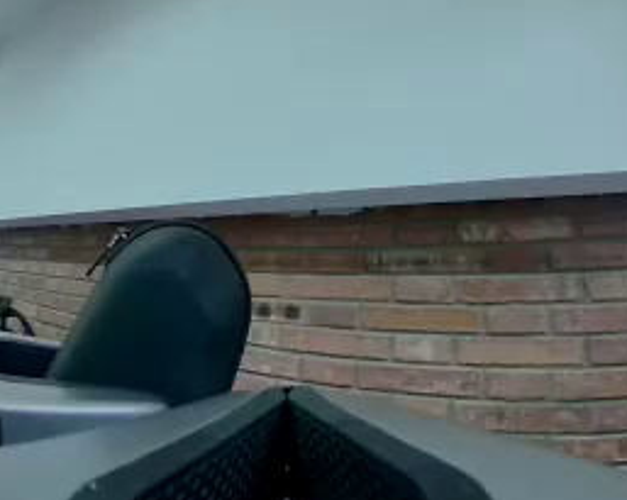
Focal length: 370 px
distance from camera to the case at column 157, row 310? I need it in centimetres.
12.9 centimetres
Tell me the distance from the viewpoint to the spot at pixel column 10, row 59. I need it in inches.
79.5 inches
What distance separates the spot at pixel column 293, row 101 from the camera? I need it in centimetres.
84.8 centimetres
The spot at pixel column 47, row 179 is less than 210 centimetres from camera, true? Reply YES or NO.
YES
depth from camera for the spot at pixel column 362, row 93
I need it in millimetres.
774 millimetres
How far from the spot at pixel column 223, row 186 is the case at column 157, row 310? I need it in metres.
0.769 metres
